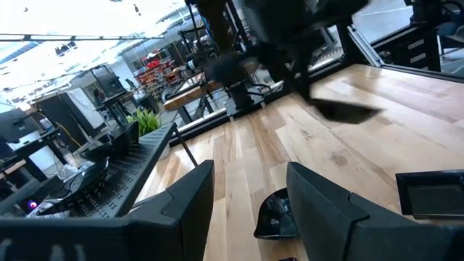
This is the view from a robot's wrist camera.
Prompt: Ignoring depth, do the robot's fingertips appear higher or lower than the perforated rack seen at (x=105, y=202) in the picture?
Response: higher

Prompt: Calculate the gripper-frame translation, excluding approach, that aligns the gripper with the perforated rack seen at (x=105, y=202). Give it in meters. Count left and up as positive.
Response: (0.174, -0.130)

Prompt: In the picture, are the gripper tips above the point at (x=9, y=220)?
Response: yes

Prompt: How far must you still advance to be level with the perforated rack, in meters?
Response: 0.152

